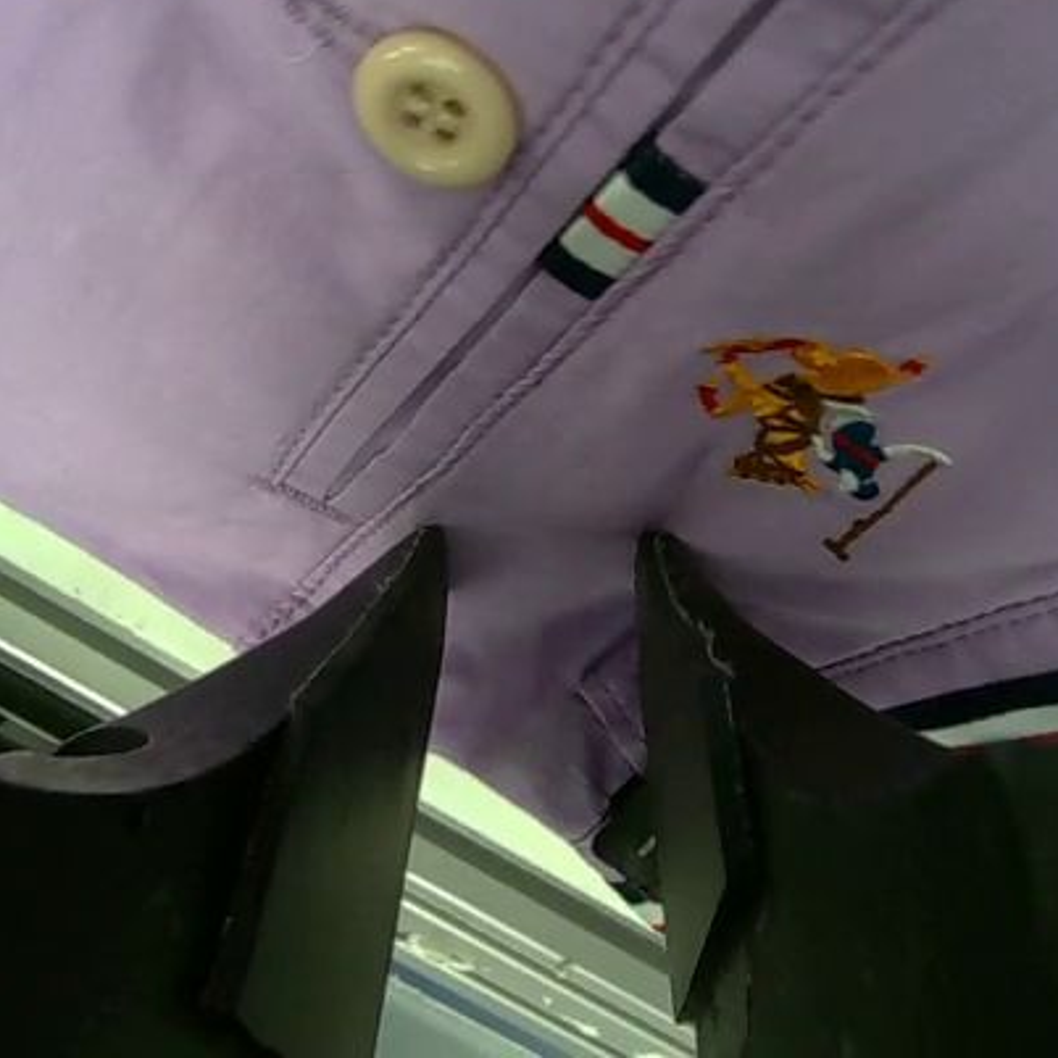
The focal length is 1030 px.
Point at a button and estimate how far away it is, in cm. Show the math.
Position in the image: (435, 109)
Endpoints: (365, 56), (506, 162)
Apparent size = √((506 - 365)² + (162 - 56)²) = 176 px
True size ≈ 1.7 cm
Depth = focal length · true size / apparent size = 1030 · 1.7 / 176 = 9.9 cm
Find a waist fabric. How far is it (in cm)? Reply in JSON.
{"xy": [927, 111], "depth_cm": 9.1}
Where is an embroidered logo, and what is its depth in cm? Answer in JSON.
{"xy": [822, 414], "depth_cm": 11.9}
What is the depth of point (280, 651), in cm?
9.8
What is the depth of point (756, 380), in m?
0.118
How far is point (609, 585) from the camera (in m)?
0.150
